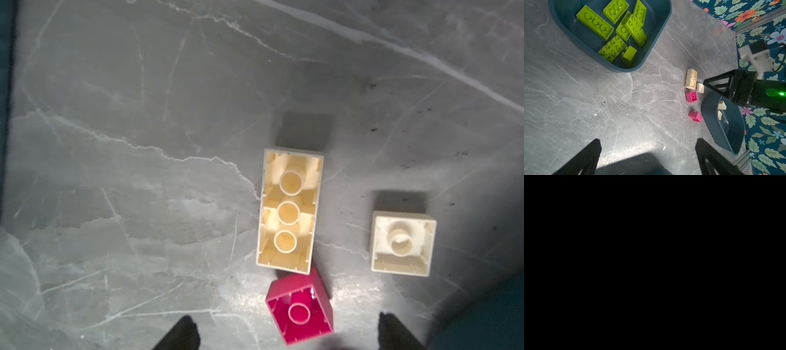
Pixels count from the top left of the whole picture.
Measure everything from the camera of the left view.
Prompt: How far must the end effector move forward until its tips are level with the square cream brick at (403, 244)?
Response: 5.3 cm

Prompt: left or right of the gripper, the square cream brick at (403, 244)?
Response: right

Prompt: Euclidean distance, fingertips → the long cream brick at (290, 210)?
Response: 5.9 cm

